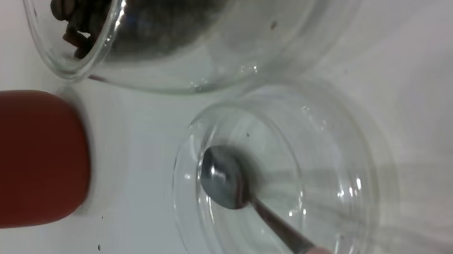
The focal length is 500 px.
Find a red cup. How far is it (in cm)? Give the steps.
Location: (7, 155)
Edges: (1, 91), (14, 227)
Size in pixels = sqrt((14 - 1)^2 + (227 - 91)^2) = 137 px
Physical size ≈ 8.8 cm
Distance from the camera = focal length * physical size / size in pixels = 500 * 8.8 / 137 = 32.1 cm
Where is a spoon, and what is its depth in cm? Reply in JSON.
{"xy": [225, 180], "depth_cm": 21.0}
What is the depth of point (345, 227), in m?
0.175
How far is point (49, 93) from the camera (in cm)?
35.0
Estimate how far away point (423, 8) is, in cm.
14.2
